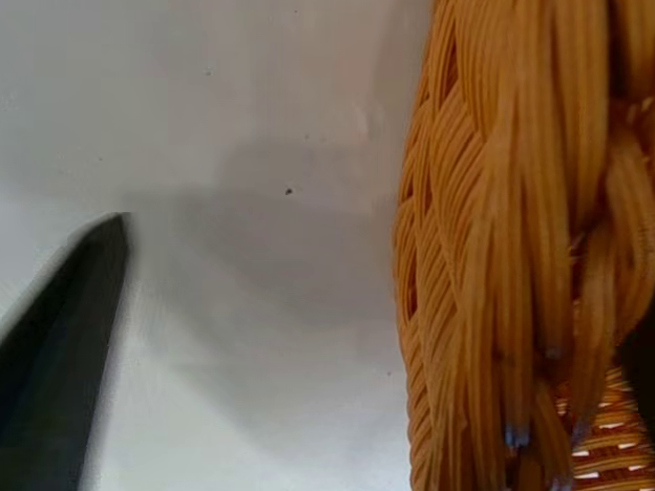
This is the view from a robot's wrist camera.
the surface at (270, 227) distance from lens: 15.2cm.
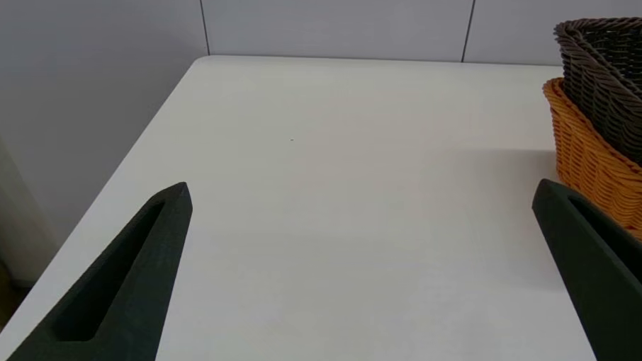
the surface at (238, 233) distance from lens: 40.4cm.
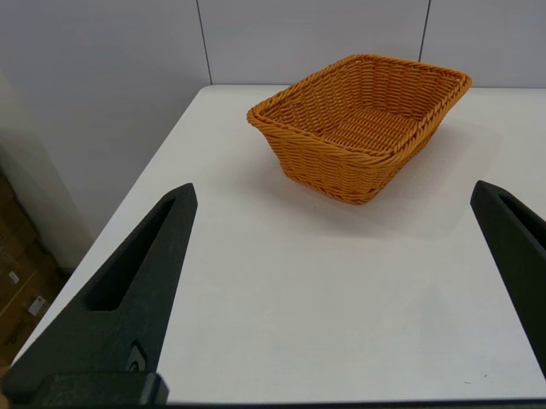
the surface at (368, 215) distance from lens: 41.3cm.
